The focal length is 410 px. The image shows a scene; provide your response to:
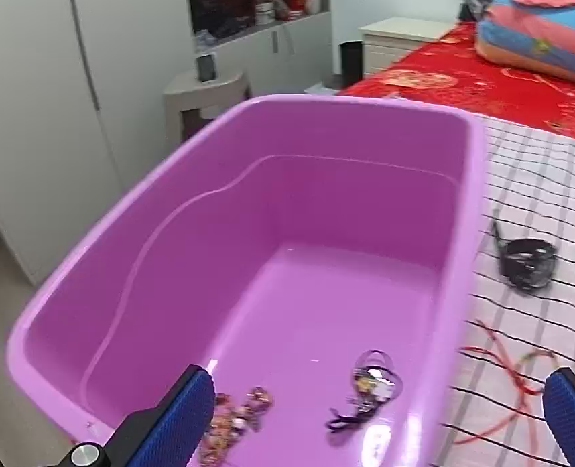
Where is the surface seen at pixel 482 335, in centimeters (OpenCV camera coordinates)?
(18.8, 10.0, 35.9)

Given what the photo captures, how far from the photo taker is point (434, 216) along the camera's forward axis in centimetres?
39.2

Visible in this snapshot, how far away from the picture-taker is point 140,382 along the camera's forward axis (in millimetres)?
308

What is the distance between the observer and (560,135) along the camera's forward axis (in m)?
0.68

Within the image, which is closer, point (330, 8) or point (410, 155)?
point (410, 155)

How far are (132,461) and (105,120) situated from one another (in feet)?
5.13

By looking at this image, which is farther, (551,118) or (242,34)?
(242,34)

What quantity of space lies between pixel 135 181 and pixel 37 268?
0.53 m

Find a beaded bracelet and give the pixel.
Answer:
[232,419]

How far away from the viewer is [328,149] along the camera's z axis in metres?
0.42

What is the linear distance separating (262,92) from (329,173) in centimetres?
173.7

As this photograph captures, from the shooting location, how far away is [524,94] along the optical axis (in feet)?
2.87

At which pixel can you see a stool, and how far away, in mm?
(205, 94), 1298 mm

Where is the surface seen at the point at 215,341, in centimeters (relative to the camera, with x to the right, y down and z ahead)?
(-7.5, 10.6, 40.1)

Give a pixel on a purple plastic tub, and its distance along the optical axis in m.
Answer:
(466, 181), 0.249 m

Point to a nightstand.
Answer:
(399, 41)

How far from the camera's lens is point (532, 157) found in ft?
2.00

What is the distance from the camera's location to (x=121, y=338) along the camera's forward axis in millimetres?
293

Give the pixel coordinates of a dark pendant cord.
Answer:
(369, 389)

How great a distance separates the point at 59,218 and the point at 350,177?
1.33 metres

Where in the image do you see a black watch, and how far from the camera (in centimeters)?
(527,262), 37.9 centimeters

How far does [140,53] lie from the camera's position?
1410 millimetres

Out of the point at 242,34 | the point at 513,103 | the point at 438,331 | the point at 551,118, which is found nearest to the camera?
the point at 438,331
